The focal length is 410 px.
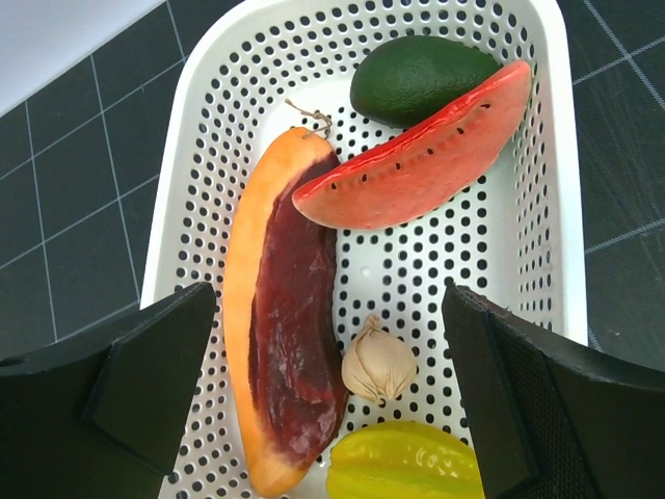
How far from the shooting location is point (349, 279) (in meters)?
0.296

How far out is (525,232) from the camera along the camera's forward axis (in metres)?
0.242

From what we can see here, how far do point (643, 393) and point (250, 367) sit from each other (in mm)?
250

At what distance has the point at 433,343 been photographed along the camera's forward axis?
27.1 centimetres

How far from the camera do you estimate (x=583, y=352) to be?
3.45 inches

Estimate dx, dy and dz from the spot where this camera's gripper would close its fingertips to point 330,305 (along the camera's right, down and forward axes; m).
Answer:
(0.001, 0.021, 0.136)

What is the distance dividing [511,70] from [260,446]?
0.268 m

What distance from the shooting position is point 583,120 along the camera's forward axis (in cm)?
27.0

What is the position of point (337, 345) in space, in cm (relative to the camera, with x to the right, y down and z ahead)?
(0.2, 6.6, 27.9)

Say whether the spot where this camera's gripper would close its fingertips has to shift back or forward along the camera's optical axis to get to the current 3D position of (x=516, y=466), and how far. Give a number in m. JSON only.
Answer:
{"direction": "back", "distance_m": 0.056}

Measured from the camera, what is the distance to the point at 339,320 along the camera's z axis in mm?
291

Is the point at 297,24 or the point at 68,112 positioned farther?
the point at 68,112

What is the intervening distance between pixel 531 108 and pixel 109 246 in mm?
370

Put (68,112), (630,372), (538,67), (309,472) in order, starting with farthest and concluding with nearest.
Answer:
(68,112)
(309,472)
(538,67)
(630,372)

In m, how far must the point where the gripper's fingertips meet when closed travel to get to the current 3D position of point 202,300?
0.044

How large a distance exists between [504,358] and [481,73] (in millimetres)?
206

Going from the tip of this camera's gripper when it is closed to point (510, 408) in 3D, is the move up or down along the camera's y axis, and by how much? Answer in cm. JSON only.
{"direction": "down", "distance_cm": 2.0}

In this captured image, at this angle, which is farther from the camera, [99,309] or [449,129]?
[99,309]

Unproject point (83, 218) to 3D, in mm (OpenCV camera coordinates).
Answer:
(-252, -30, 405)

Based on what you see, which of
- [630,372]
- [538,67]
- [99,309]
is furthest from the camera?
[99,309]

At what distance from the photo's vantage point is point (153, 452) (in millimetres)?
101

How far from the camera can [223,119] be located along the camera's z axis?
30.4 centimetres

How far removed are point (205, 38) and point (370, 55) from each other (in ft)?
0.376

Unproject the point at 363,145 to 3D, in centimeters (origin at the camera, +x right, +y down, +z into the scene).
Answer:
(2.2, -7.9, 31.0)

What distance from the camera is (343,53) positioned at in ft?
0.990

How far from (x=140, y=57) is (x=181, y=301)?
1.341ft

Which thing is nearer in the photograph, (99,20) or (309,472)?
(309,472)
